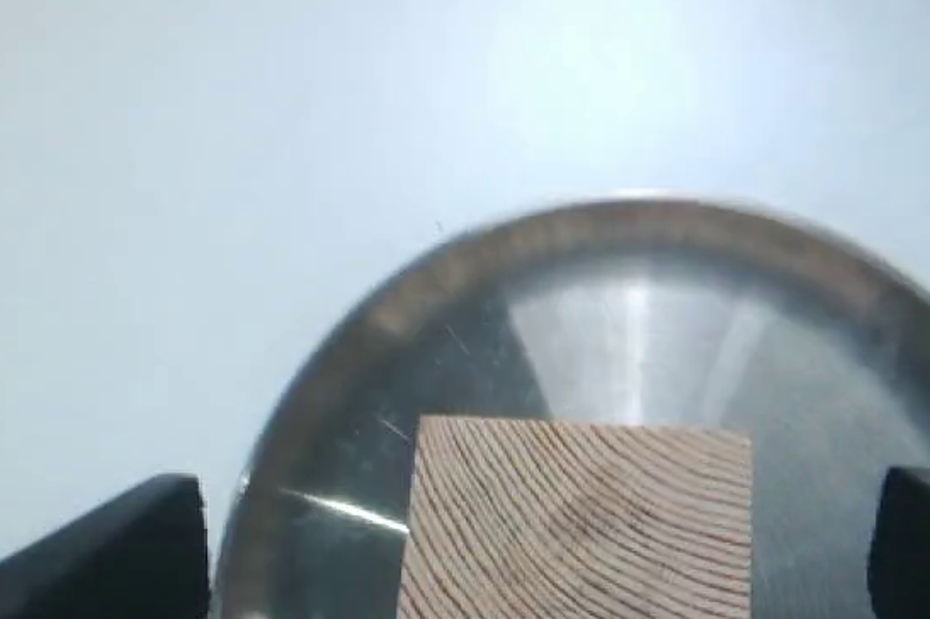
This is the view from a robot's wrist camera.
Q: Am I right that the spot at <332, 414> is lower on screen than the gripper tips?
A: no
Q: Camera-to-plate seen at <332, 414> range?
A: 28.6 cm
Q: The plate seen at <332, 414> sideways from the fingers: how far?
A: left 7.0 cm
